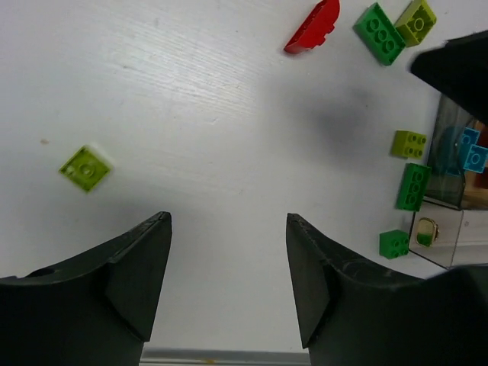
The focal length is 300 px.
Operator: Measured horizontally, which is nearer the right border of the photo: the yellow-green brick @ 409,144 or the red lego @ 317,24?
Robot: The yellow-green brick
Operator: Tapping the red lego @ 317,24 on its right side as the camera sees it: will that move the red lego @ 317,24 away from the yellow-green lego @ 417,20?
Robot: Yes
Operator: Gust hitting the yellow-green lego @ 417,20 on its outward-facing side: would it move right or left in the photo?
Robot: Left
